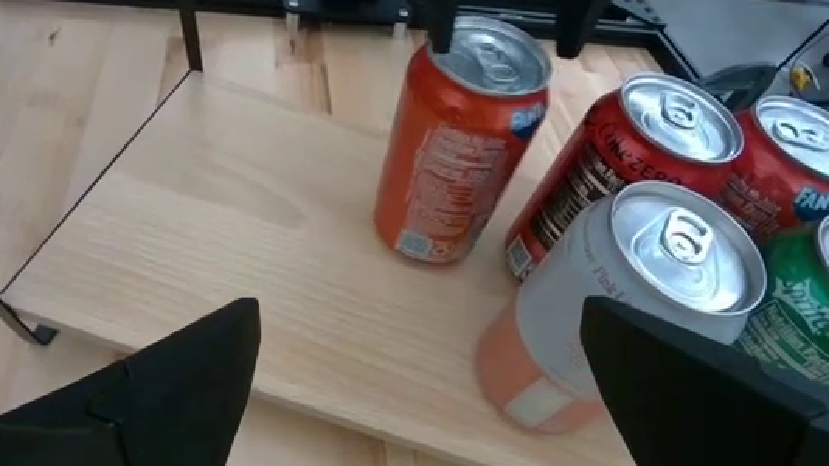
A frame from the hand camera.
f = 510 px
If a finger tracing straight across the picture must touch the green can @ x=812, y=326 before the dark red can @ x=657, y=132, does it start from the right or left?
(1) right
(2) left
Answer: 1
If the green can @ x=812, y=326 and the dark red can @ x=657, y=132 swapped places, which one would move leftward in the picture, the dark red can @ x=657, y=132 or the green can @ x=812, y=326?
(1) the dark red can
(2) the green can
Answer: 2
